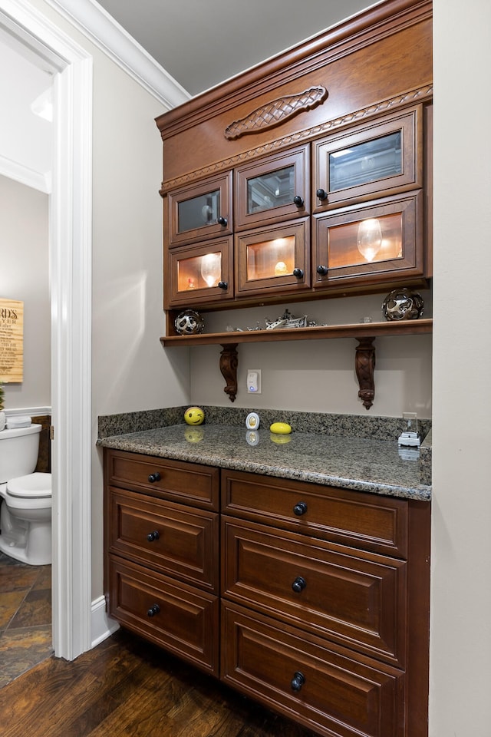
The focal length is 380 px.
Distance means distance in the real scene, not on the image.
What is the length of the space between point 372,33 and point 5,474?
318 centimetres

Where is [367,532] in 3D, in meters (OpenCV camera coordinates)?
(0.35, 0.47, 1.10)

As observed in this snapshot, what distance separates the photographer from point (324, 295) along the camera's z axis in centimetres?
168

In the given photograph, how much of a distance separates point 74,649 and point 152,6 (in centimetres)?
273

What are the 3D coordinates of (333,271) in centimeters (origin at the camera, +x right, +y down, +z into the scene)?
(36, -39, 154)

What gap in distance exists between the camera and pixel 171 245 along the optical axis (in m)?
2.03

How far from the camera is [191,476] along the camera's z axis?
1.45m

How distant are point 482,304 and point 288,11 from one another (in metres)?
1.60

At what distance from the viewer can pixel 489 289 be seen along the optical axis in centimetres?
96

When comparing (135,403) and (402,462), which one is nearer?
(402,462)

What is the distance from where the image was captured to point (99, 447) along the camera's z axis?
1.73 meters

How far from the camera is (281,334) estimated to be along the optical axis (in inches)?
68.2

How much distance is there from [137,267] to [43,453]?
1.95 metres

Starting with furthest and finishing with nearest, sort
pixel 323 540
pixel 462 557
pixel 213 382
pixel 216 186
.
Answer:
pixel 213 382 → pixel 216 186 → pixel 323 540 → pixel 462 557

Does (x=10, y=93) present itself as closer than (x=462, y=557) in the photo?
No

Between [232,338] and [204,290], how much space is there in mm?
282

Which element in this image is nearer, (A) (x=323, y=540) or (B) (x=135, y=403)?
(A) (x=323, y=540)

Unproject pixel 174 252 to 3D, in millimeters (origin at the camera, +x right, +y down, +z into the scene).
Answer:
(-377, -617, 2021)

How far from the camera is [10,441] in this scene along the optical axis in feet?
8.74

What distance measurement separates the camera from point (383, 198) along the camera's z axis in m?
1.42

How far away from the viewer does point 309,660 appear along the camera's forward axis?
3.89 feet

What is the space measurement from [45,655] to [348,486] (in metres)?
1.53

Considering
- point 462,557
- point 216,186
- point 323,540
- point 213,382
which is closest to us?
point 462,557
